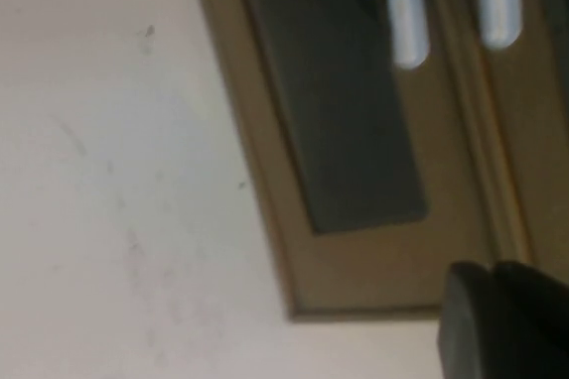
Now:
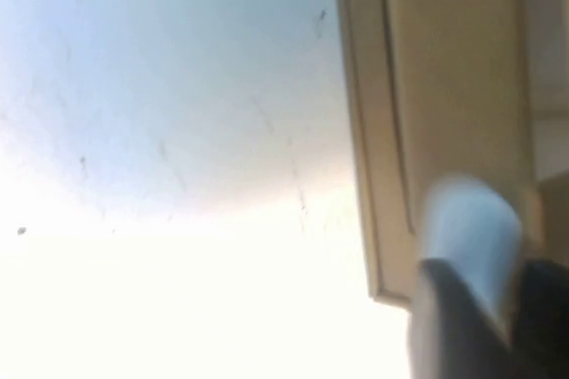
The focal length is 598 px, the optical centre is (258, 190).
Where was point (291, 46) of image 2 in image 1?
[112, 81]
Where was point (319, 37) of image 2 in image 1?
[149, 74]
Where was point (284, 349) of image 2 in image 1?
out of view
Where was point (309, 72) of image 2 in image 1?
[140, 110]
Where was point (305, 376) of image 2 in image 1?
out of view
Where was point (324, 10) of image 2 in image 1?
[153, 48]
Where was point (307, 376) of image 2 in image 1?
out of view
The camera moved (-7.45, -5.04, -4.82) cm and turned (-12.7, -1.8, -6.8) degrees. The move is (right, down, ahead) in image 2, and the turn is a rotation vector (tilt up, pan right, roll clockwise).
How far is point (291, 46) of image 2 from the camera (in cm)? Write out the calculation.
Match in image 1: (112, 81)
Lens distortion: small
Without the rotation = (112, 81) rotated by (12.7, 1.8, 6.8) degrees = (145, -80)
Shift in x = 145 - 291 = -146 px
Pixels from centre = 145 - 258 = -113 px
Depth = (focal length * move right - pixels from centre * move ahead) / shift = (598 * (-7.45) - (-113) * (-4.82)) / (-146) = (-4455.1 - 544.66) / (-146) = -4999.76 / (-146) = 34.2 cm
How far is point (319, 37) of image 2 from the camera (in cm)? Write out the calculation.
Match in image 1: (149, 74)
Lens distortion: small
Without the rotation = (149, 74) rotated by (12.7, 1.8, 6.8) degrees = (185, -83)
Shift in x = 185 - 319 = -134 px
Pixels from centre = 185 - 258 = -73 px
Depth = (focal length * move right - pixels from centre * move ahead) / shift = (598 * (-7.45) - (-73) * (-4.82)) / (-134) = (-4455.1 - 351.86) / (-134) = -4806.96 / (-134) = 35.9 cm
